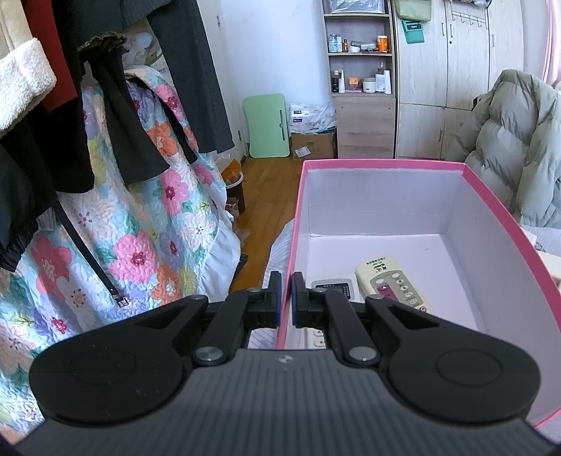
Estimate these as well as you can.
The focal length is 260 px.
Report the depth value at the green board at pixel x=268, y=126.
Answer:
228.4 cm
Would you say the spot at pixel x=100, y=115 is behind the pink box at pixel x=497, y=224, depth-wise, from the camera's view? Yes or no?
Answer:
Yes
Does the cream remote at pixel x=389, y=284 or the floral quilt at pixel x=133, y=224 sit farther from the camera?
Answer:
The floral quilt
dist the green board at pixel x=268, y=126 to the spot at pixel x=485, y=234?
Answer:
226.4 cm
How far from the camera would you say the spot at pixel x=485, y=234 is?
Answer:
21.3 cm
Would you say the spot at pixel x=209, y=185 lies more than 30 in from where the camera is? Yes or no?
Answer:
Yes
